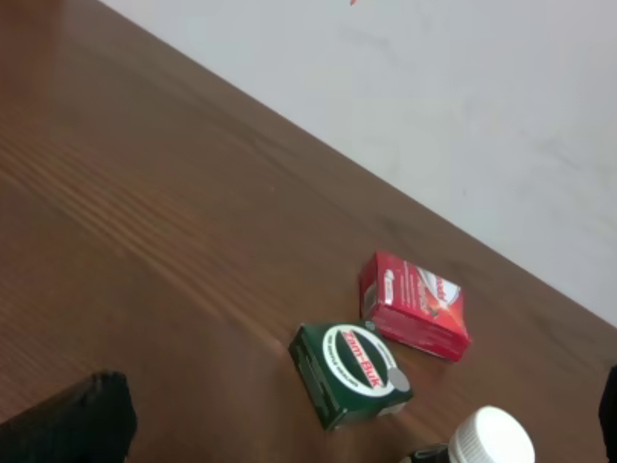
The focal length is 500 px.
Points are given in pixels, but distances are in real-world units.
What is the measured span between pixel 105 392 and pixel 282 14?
1.895ft

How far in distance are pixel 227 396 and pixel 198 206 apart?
0.178 meters

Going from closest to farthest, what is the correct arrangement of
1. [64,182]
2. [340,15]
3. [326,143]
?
[64,182] → [340,15] → [326,143]

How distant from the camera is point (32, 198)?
13.76 inches

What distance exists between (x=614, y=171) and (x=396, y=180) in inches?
9.99

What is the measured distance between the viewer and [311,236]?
45.7 cm

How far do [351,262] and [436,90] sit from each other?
0.813ft

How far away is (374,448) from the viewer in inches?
12.02

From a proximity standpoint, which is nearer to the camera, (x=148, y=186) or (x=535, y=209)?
(x=148, y=186)

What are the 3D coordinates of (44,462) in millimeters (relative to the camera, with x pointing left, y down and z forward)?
(37, 33, 75)

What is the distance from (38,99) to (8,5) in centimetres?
19.5

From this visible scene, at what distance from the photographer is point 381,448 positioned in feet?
1.008

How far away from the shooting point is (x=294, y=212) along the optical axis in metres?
0.478

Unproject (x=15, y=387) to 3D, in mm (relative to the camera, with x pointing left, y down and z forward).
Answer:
(137, 74, 249)

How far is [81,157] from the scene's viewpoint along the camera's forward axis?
0.405 metres

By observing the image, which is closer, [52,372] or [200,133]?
[52,372]

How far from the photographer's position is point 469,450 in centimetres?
19.1

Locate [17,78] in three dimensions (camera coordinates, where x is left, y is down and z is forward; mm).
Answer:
(253, -135, 454)

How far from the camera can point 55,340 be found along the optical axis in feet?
0.907

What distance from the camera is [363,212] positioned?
0.540 metres

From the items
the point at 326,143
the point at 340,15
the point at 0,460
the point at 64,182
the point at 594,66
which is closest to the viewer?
the point at 0,460

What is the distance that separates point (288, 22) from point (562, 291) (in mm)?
481

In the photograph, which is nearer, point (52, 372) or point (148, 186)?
point (52, 372)
